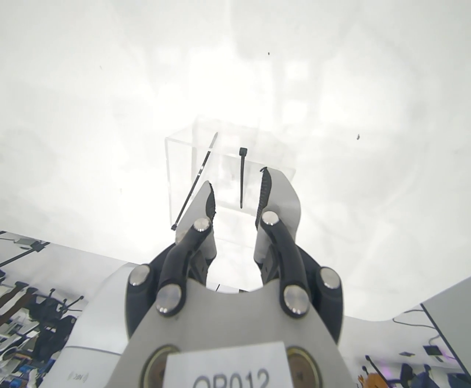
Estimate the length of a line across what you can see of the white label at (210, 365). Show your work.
Real size ≈ 4.1 cm
Edges: (166, 365), (287, 365)
Size in the image = 287 - 166 = 121 px
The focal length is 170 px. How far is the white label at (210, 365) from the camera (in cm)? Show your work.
Distance from the camera = focal length · real size / size in the image = 170 · 4.1 / 121 = 5.8 cm
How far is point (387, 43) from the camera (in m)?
0.10
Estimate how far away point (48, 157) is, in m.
0.20
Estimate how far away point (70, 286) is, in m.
2.69
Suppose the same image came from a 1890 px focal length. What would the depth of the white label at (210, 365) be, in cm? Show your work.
Distance from the camera = focal length · real size / size in the image = 1890 · 4.1 / 121 = 64.0 cm
